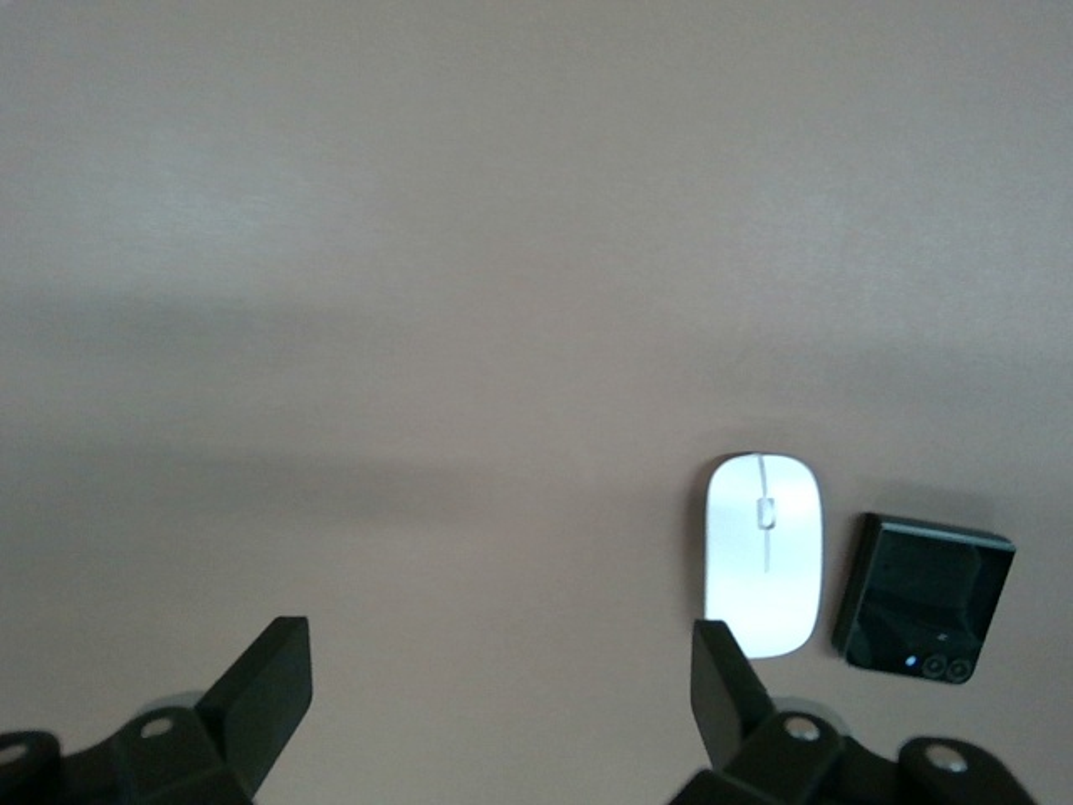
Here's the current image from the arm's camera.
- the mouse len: 4.2 inches
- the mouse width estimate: 2.3 inches
